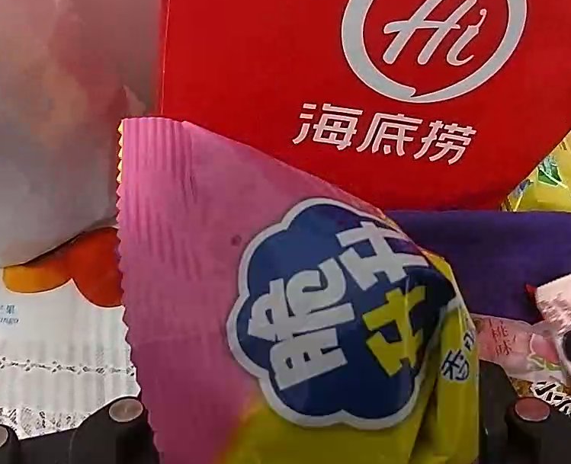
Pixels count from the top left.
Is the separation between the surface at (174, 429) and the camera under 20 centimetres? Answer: Yes
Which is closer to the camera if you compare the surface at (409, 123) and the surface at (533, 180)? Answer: The surface at (409, 123)
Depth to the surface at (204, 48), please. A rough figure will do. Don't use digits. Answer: Eighteen centimetres
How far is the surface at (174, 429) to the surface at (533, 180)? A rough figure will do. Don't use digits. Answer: Thirty-one centimetres
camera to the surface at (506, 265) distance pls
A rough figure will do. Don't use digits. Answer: Thirty centimetres
